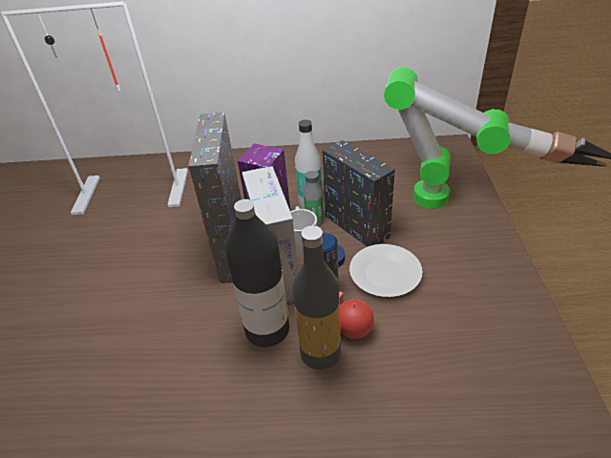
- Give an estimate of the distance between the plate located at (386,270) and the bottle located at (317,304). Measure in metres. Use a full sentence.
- Measured point to point, the plate located at (386,270) and the bottle located at (317,304) are 0.328 metres apart.
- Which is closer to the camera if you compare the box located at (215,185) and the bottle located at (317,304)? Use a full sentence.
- Between the box located at (215,185) and the bottle located at (317,304), the one more in the foreground is the bottle.
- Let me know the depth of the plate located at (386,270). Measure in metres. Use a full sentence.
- The image puts the plate located at (386,270) at a depth of 1.041 metres.
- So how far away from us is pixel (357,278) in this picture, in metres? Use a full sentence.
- By my estimate, pixel (357,278) is 1.017 metres from the camera.
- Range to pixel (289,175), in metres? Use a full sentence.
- The distance between the camera and pixel (289,175) comes out to 1.333 metres.
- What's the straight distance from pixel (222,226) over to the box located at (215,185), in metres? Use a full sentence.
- The box located at (215,185) lies at a distance from pixel (222,226) of about 0.099 metres.
